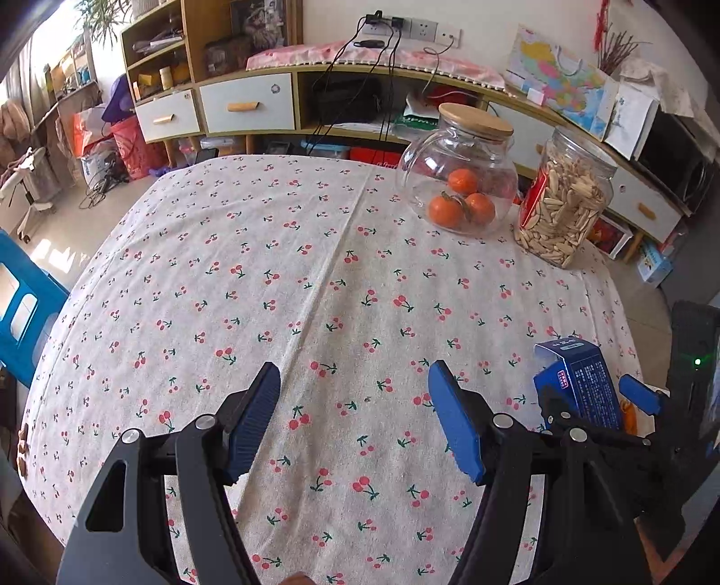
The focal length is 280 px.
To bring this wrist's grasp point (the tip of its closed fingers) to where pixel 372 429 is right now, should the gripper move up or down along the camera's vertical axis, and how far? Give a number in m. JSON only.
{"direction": "down", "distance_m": 0.057}

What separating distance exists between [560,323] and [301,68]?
86.4cm

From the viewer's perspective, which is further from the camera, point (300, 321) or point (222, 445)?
point (300, 321)

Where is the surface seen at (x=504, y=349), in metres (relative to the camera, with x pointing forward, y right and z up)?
(0.215, 0.131, -0.046)

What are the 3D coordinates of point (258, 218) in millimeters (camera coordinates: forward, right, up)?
(295, -110, 91)

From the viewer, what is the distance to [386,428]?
17.8cm

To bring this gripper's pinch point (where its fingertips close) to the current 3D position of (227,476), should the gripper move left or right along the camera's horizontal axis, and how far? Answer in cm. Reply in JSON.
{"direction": "left", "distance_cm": 3.5}

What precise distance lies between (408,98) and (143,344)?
0.88 meters

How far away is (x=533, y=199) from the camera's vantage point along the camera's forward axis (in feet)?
0.82

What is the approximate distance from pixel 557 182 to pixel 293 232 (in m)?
0.29

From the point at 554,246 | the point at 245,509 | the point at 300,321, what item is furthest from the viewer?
the point at 554,246

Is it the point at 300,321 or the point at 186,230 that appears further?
the point at 186,230

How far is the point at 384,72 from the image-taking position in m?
0.56

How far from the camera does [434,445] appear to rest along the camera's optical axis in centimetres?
17.1

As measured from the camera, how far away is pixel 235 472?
63 millimetres

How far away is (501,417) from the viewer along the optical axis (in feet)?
0.24

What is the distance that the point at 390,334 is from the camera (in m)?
0.22

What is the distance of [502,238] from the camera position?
11.61 inches

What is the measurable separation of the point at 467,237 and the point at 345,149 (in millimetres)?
698

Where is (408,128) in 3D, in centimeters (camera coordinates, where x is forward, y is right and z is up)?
(68.4, 15.6, 49.0)

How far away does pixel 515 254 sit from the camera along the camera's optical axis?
280 mm

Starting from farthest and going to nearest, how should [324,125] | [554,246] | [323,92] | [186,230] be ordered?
1. [324,125]
2. [323,92]
3. [186,230]
4. [554,246]

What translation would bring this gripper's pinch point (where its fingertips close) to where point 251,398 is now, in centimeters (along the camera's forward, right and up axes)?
(-4.2, -3.6, -0.1)

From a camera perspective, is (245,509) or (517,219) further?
(517,219)

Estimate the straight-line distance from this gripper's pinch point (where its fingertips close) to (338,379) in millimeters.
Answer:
73

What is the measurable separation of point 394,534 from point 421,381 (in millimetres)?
117
